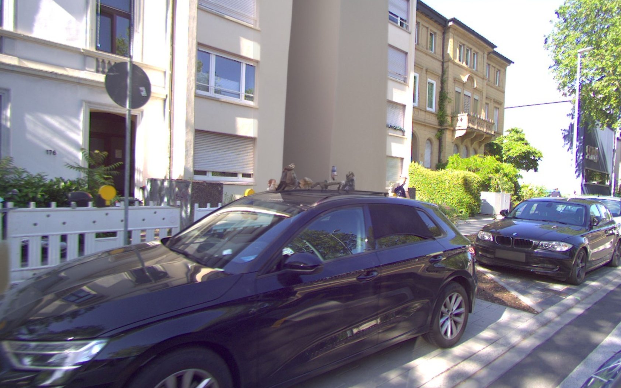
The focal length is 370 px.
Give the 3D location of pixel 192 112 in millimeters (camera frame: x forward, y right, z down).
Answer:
(12110, -3889, -2584)

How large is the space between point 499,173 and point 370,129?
33.9 ft

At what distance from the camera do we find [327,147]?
1724 centimetres

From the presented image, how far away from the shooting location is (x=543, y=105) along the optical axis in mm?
44962

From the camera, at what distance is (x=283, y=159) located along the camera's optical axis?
51.1 feet

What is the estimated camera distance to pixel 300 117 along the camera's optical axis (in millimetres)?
16122

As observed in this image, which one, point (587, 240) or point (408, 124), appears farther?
point (408, 124)

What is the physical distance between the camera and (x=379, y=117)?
743 inches

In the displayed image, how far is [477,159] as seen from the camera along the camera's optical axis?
2259 centimetres

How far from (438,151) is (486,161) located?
297 centimetres

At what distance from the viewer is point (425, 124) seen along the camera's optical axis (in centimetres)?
2292

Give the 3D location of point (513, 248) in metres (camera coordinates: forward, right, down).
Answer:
(6.39, 3.52, 0.91)

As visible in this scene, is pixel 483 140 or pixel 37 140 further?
pixel 483 140

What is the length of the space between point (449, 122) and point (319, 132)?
11265mm

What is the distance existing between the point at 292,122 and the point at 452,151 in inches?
526

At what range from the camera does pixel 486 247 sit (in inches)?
267

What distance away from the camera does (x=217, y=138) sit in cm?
1300

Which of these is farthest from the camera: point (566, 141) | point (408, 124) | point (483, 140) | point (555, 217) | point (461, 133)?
point (566, 141)

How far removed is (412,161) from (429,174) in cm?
149

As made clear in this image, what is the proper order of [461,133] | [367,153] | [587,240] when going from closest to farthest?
[587,240] < [367,153] < [461,133]

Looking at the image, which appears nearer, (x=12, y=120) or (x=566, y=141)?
(x=12, y=120)

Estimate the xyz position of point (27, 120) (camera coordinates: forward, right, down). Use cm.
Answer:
(1002, -774, -193)

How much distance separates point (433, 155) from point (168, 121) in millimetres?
17209
